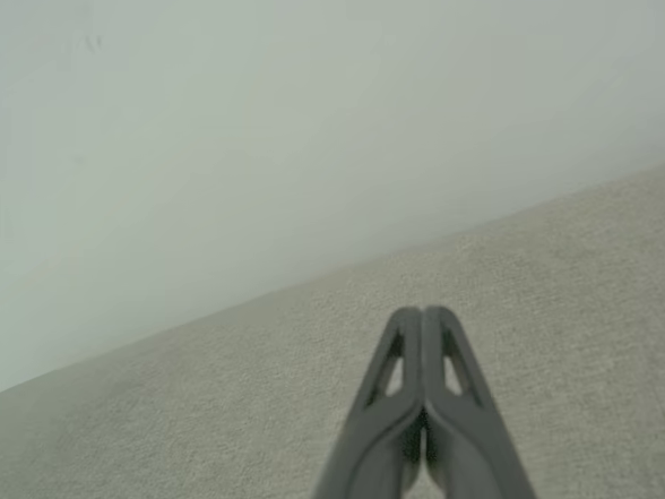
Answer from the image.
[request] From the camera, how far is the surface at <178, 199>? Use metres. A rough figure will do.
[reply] 0.69 m.
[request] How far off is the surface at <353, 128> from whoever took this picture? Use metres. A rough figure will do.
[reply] 0.59 m.
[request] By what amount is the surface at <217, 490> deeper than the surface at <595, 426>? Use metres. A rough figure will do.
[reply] 0.08 m.
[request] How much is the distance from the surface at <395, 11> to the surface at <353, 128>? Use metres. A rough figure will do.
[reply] 0.12 m.
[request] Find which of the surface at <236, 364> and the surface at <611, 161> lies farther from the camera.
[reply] The surface at <611, 161>.
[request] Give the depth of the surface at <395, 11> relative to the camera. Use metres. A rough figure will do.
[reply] 0.53 m.
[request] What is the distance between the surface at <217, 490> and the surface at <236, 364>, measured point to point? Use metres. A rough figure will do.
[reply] 0.12 m.
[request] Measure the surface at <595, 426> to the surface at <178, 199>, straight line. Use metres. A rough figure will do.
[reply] 0.57 m.
